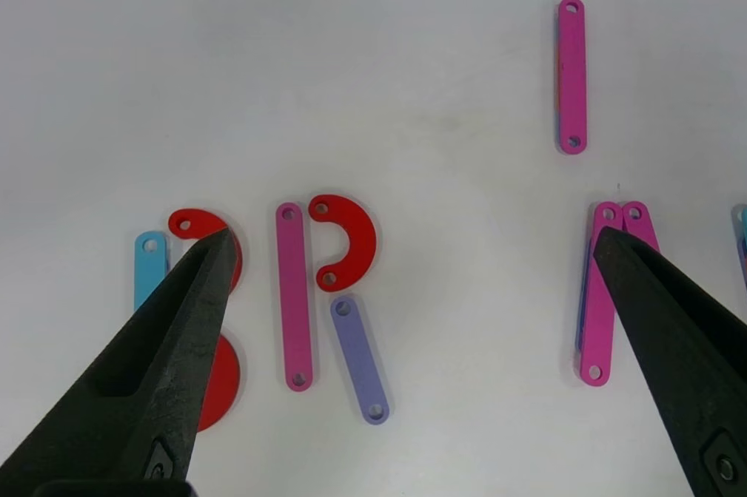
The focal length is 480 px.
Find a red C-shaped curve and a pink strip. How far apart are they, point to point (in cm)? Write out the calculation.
Red C-shaped curve: pixel (333, 209), depth ≈ 34.0 cm
Pink strip: pixel (290, 237), depth ≈ 33.3 cm
Gap across the image ≈ 3.6 cm
Depth gap = 34.0 - 33.3 = 0.7 cm
Straight-line distance = sqrt(gap across the image^2 + depth gap^2) = sqrt(3.6^2 + 0.7^2) = 3.7 cm
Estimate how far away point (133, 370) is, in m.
0.082
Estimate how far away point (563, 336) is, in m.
0.333
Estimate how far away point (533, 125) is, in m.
0.365
